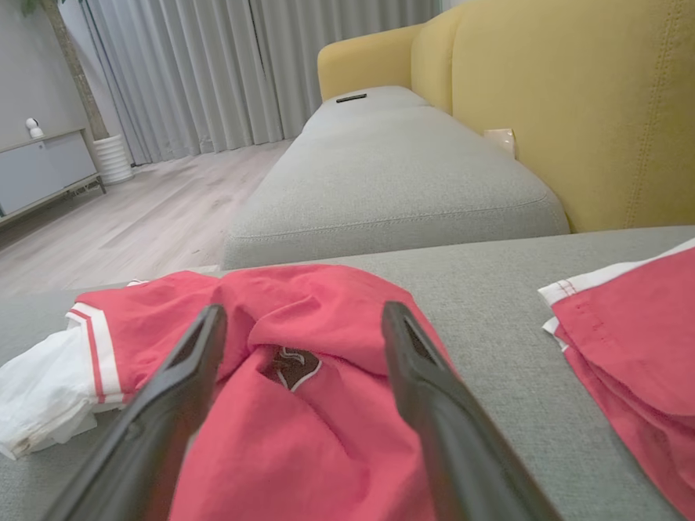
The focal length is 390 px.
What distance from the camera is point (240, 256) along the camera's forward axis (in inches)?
25.12

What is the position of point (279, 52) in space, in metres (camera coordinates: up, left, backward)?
(1.821, 0.603, -3.436)

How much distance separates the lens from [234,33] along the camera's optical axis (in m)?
3.35

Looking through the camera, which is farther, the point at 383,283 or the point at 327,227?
the point at 327,227

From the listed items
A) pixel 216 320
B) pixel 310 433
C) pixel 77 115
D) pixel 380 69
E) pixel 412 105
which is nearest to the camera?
pixel 216 320

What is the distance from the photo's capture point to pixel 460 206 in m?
0.61

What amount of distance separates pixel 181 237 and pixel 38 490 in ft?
5.27

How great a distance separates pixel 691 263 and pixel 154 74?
4.18m

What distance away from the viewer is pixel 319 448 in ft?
0.57

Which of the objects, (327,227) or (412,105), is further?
(412,105)

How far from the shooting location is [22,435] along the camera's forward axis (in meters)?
0.17

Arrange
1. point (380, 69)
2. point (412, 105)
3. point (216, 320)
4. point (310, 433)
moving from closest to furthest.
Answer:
point (216, 320) < point (310, 433) < point (412, 105) < point (380, 69)

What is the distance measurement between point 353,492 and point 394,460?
25 mm

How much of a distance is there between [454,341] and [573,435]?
8.4cm

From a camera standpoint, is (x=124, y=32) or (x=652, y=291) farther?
(x=124, y=32)

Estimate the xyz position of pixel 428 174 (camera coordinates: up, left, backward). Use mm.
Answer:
(146, -135, -691)

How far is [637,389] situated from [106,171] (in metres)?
3.62

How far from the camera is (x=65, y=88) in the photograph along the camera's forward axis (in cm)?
296.8

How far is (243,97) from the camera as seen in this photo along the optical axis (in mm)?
3605

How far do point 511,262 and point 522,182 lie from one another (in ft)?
1.14

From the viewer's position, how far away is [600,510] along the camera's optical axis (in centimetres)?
16.1

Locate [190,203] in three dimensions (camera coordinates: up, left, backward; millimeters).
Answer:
(334, 913, -2171)

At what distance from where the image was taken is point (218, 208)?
2.00 metres
